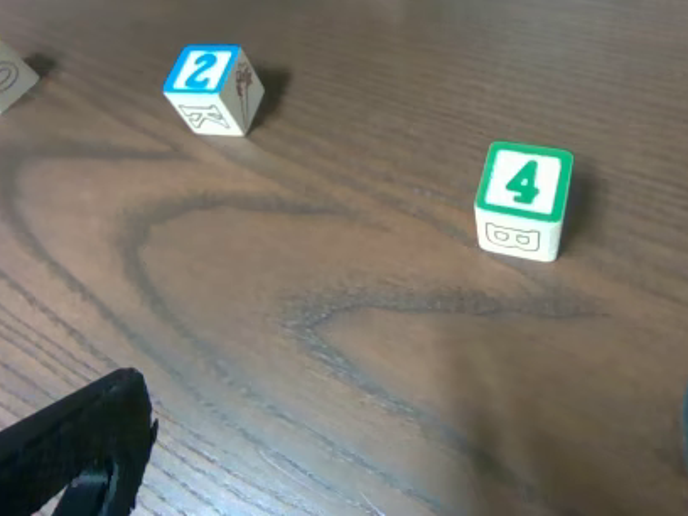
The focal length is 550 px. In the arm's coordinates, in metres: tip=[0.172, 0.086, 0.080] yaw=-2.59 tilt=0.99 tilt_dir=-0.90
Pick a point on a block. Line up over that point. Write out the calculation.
Block: at (523, 189)
Going straight down, the gripper lands at: (459, 473)
Gap right in the image: about 0.028 m
Gap up in the image: about 0.085 m
Image right, in the arm's axes = (cos(yaw), sin(yaw)) = (cos(-2.59), sin(-2.59)) = (-0.852, -0.524)
Image up, in the arm's axes = (-sin(yaw), cos(yaw)) = (0.524, -0.852)
Move = gap right * image right + gap up * image up = 0.028 * (-0.852, -0.524) + 0.085 * (0.524, -0.852) = (0.021, -0.087) m
New position = tip + move = (0.172, 0.086) + (0.021, -0.087) = (0.193, -0.001) m
Distance to move = sqrt(0.021^2 + (-0.087)^2) = 0.089 m
Lined up already (within 0.02 m)? 0.089 >= 0.02, so no
